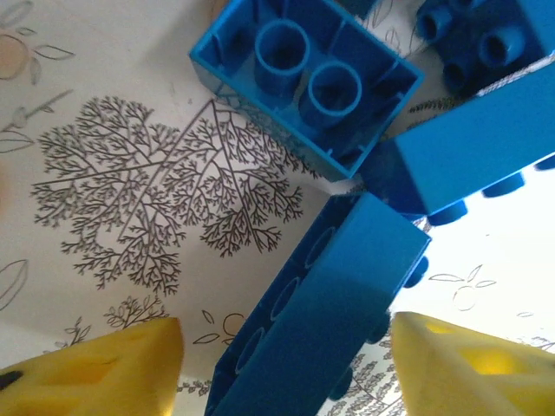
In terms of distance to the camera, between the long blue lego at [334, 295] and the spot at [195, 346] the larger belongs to the spot at [195, 346].
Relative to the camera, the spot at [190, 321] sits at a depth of 10.1 cm.
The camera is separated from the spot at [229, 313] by 10.2 cm.
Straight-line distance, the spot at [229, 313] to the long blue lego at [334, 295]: 4.2 cm.
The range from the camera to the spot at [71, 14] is 9.7 cm.
